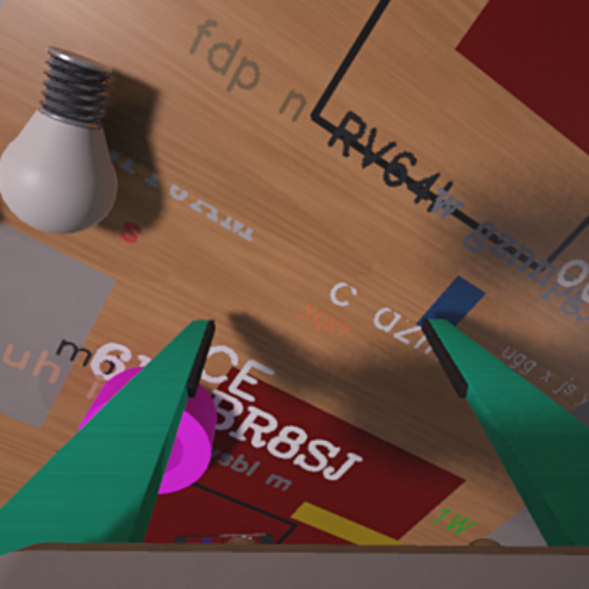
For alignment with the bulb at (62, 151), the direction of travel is left.
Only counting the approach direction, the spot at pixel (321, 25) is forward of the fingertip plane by 0.7 inches.
